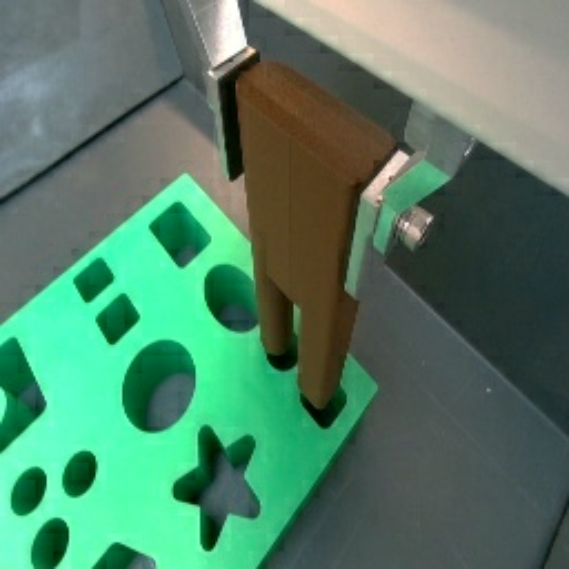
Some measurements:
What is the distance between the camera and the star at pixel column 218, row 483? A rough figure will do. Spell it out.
ten inches

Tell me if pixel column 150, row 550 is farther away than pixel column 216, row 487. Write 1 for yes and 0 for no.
0

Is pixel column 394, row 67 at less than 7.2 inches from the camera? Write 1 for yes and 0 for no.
1

